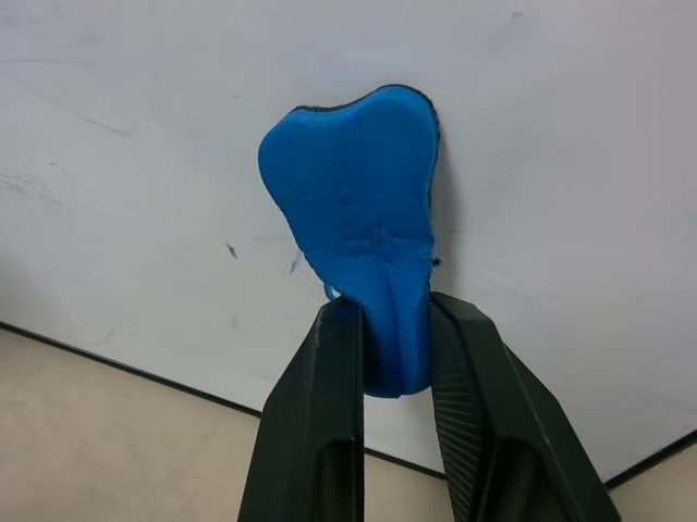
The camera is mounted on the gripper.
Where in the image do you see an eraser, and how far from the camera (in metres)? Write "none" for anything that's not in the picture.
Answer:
(355, 218), 0.09 metres
